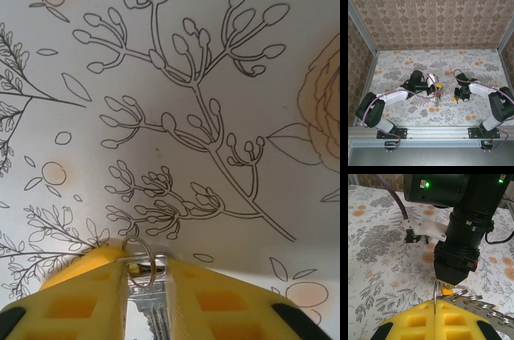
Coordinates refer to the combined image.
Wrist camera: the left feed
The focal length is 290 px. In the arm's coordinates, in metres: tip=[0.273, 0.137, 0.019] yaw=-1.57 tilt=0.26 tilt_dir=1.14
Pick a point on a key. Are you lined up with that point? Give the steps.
Key: pixel (143, 310)
Spot straight below the gripper: (152, 257)
Offset right in the picture ≈ -0.004 m
Offset up in the picture ≈ -0.027 m
Picture right, in the arm's axes = (cos(yaw), sin(yaw)) = (cos(-1.57), sin(-1.57)) = (0.001, -1.000)
Picture up, in the arm's axes = (-sin(yaw), cos(yaw)) = (1.000, 0.001)
Move = offset right × picture right + offset up × picture up = -0.004 × (0.001, -1.000) + (-0.027) × (1.000, 0.001) = (-0.027, 0.004) m
Goal = tip + move = (0.273, 0.137) + (-0.027, 0.004) = (0.246, 0.141) m
Distance to move = √((-0.027)² + 0.004²) = 0.027 m
Lined up (within 0.02 m)? 0.027 ≥ 0.02, so no
